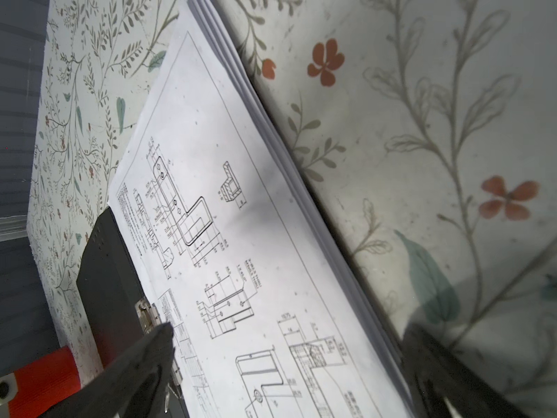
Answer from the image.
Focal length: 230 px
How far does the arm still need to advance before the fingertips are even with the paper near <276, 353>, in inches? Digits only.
0.9

